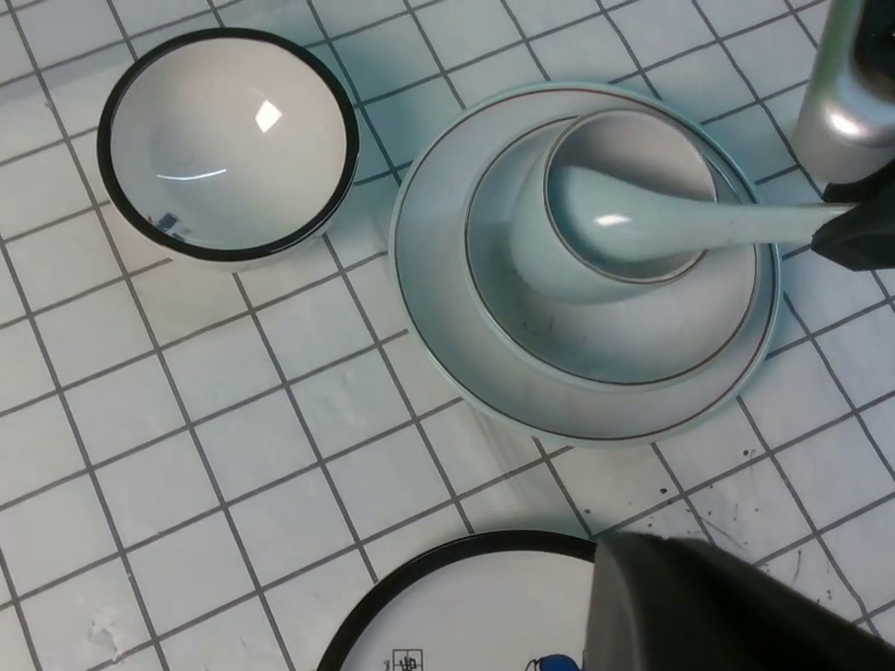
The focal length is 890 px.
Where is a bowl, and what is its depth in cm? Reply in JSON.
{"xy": [229, 129], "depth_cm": 41.7}
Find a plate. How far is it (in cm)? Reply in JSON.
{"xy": [584, 417], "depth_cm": 39.5}
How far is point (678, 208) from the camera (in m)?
0.334
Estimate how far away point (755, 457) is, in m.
0.408
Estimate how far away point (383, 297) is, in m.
0.424
